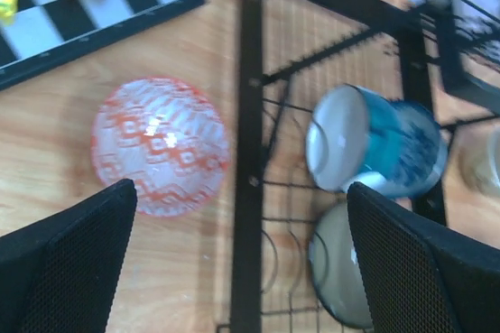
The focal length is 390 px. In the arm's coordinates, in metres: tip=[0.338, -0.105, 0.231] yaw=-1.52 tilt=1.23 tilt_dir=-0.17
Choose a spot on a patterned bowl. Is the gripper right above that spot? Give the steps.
Patterned bowl: at (159, 131)
Where the gripper would land: (102, 223)
Gap right in the image ≈ 0.026 m
Gap up in the image ≈ 0.075 m
Image right, in the arm's axes = (cos(yaw), sin(yaw)) = (cos(-1.52), sin(-1.52)) = (0.051, -0.999)
Image up, in the arm's axes = (-sin(yaw), cos(yaw)) = (0.999, 0.051)
Move = gap right × image right + gap up × image up = 0.026 × (0.051, -0.999) + 0.075 × (0.999, 0.051) = (0.076, -0.022) m
Goal = tip + move = (0.338, -0.105) + (0.076, -0.022) = (0.414, -0.127) m
Length of the move = √(0.076² + (-0.022)²) = 0.079 m
Lined up (within 0.02 m)? 0.079 ≥ 0.02, so no
